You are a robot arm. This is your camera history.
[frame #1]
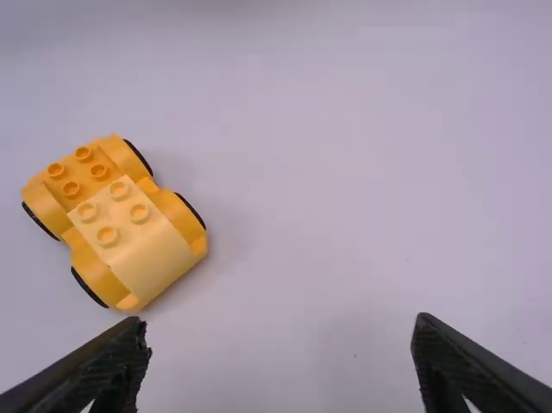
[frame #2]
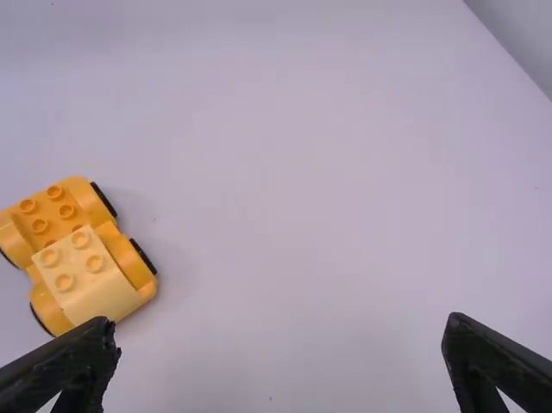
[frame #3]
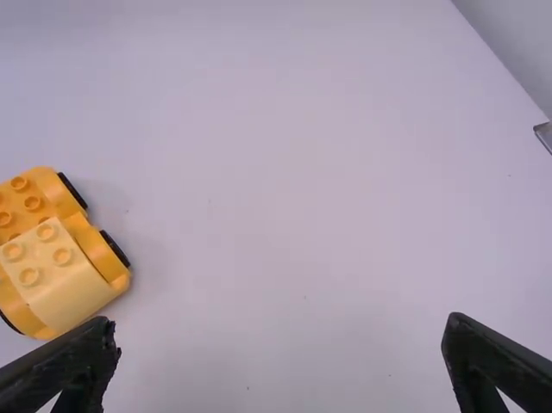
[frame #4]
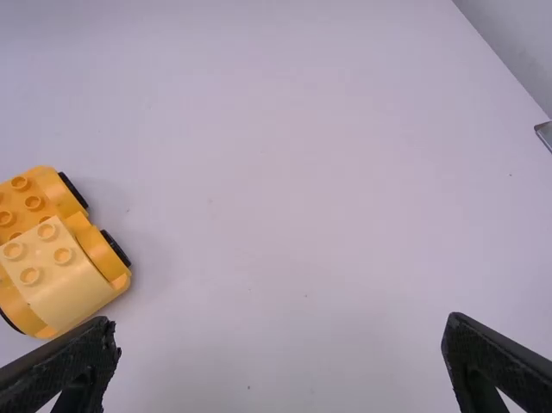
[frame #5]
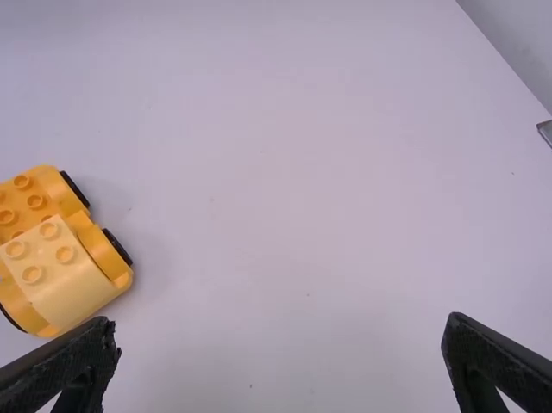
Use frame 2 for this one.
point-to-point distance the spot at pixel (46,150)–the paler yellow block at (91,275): 128 mm.
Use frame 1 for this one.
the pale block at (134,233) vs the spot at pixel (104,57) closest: The pale block at (134,233).
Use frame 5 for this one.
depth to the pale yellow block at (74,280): 167 mm.
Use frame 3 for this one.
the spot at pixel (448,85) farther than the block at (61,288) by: 169 mm.
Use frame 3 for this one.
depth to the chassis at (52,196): 190 mm.
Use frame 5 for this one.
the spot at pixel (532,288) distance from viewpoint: 249 mm.
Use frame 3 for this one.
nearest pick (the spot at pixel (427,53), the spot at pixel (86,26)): The spot at pixel (86,26).
